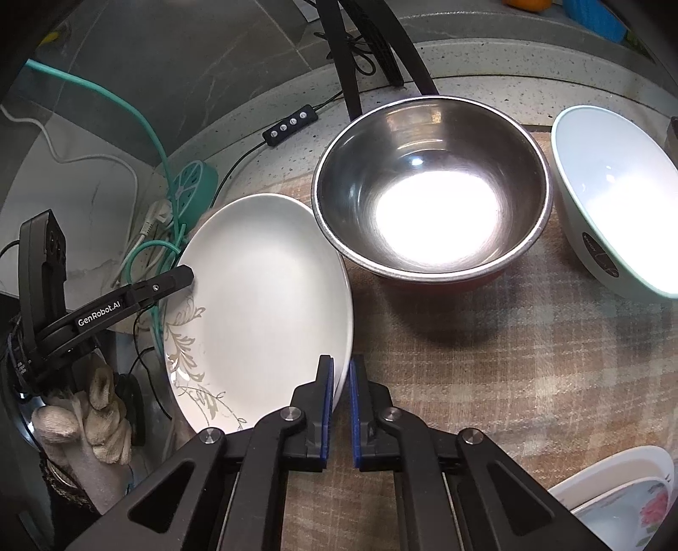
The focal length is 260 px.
What is the distance between the point at (436, 178) and the red-sided steel bowl near (432, 190), measured point to point in cm?
=> 0.9
depth of the point at (486, 383)
(in cm)
=> 11.5
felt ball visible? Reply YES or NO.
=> NO
distance from camera to the point at (473, 369) in cm?
=> 12.0
At which pixel can you see the beige plaid cloth, and how far away, in cm?
=> (487, 360), 11.8 cm
